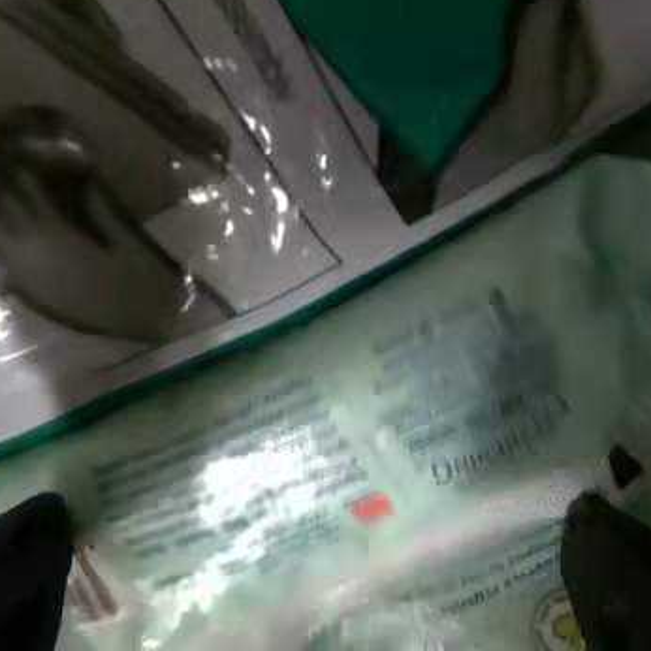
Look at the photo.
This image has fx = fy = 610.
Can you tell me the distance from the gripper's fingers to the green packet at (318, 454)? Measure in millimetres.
15 millimetres.

